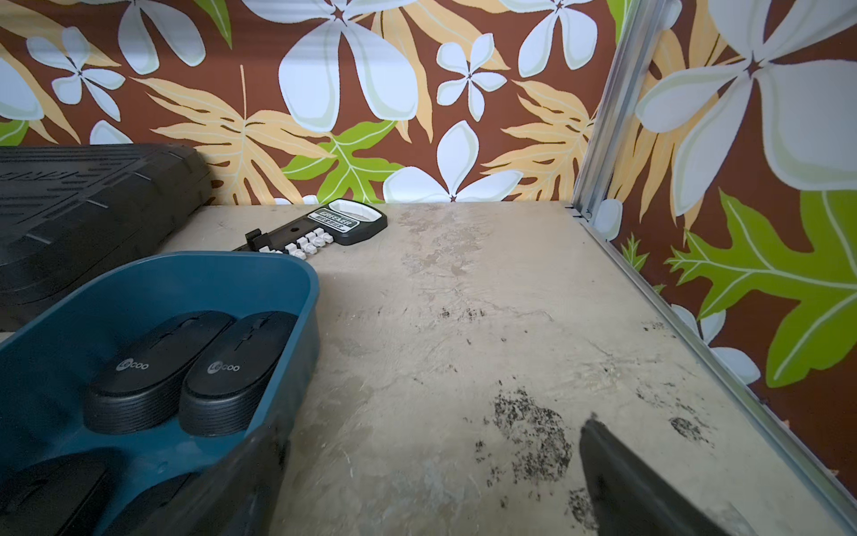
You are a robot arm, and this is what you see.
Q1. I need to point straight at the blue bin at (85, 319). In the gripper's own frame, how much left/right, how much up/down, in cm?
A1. 23.6 centimeters to the left and 3.4 centimeters down

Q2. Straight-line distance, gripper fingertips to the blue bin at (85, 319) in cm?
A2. roughly 26.1 centimeters

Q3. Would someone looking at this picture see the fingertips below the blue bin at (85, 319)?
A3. yes

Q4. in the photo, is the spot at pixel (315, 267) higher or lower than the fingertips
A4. higher

